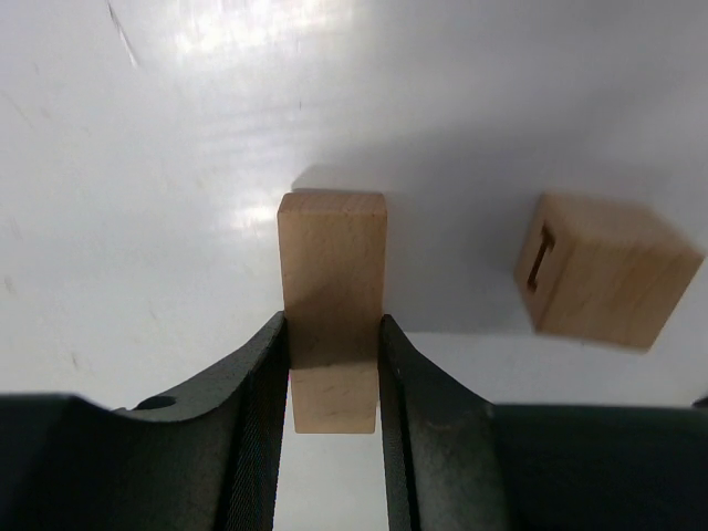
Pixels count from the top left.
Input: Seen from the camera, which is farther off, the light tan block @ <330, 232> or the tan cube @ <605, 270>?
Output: The light tan block, by depth.
